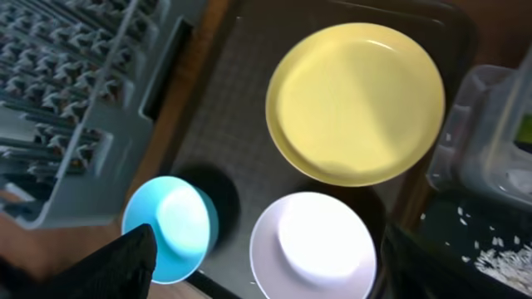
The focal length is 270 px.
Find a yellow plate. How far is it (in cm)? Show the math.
Location: (355, 102)
Opposite edges: (266, 104), (443, 104)
Size in the image = 443 − 266 = 177 px
Physical size ≈ 18.5 cm
Distance = focal length × physical size ÷ size in the image = 270 × 18.5 ÷ 177 = 28.2 cm
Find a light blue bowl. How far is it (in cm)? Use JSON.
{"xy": [169, 204], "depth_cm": 35.9}
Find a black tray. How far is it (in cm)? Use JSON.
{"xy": [231, 162], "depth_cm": 34.6}
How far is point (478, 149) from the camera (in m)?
0.258
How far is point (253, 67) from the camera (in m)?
0.357
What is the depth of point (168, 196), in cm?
35.6
